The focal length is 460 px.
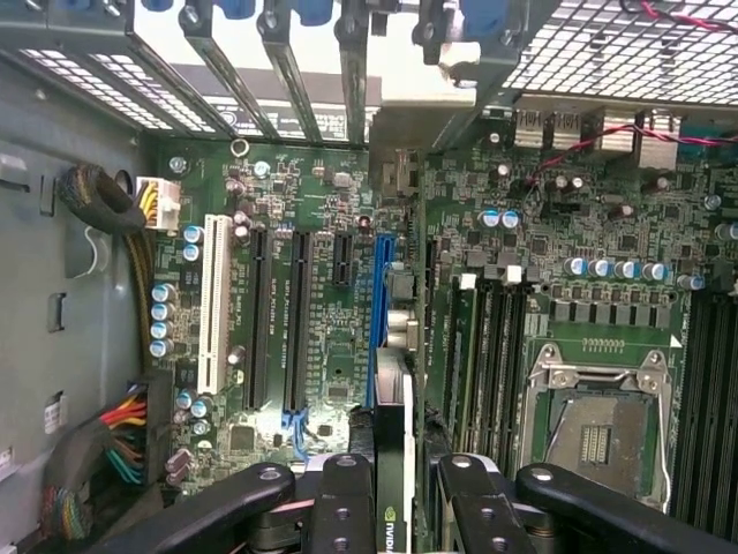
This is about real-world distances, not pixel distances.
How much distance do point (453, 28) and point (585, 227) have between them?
0.148 meters

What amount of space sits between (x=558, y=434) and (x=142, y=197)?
0.230m

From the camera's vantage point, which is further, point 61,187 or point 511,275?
point 511,275

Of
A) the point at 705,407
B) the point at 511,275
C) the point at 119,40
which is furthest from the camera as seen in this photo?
the point at 705,407

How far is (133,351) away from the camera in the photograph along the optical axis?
0.732ft

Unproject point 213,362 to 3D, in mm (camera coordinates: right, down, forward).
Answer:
(-74, 39, 218)

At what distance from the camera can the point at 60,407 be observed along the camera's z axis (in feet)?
0.571

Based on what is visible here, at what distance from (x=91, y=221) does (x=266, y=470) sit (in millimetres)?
122

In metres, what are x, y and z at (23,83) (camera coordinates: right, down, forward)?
(-0.111, -0.064, 0.145)

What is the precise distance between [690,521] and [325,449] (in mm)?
195

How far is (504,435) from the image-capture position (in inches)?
9.10

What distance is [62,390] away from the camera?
0.176m

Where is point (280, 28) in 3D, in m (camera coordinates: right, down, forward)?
(-0.022, -0.065, 0.116)

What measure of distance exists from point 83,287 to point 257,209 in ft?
0.275

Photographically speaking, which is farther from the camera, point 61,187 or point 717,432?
point 717,432

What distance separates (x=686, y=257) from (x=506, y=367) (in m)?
0.108

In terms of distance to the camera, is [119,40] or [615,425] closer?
[119,40]

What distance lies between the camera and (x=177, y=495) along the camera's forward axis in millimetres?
232

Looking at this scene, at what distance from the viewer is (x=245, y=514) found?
0.087 metres

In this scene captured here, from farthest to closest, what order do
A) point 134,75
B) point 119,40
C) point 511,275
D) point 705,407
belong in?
point 705,407 > point 511,275 > point 134,75 > point 119,40

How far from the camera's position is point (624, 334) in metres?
0.232

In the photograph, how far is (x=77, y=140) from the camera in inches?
6.83

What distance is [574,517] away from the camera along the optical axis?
0.293 feet
